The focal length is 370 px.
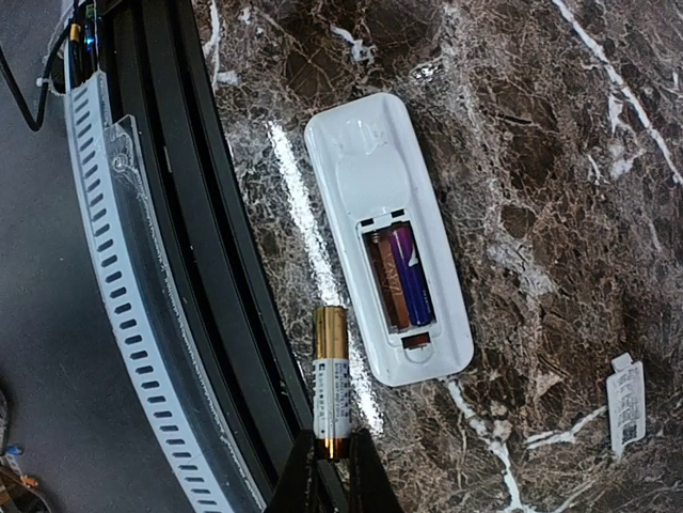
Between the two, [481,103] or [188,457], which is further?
[188,457]

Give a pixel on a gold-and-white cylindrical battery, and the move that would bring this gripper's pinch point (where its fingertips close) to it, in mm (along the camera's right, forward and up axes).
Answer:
(333, 374), offset (0, -1, 21)

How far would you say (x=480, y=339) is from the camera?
16.6 cm

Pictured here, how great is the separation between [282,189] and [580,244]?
15.2 cm

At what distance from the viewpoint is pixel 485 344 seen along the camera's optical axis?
166mm

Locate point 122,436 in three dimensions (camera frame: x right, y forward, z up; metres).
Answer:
(-0.163, 0.230, -0.139)

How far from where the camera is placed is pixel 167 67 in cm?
19.3

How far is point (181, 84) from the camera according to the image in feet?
0.63

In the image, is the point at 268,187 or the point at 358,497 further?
the point at 268,187

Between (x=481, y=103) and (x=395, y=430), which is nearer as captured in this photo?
(x=481, y=103)

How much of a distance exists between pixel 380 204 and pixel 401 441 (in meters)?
0.13

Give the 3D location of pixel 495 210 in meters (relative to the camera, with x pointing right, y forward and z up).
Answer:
(0.077, 0.159, 0.022)

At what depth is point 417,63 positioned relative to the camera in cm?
16.1

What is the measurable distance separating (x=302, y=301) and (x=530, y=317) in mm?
115

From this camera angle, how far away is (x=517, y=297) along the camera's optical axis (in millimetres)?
160

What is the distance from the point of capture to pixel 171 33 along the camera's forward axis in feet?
0.63

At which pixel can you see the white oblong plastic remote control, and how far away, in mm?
(374, 183), 152 mm

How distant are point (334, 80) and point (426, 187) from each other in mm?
74

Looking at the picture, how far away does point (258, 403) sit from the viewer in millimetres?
198
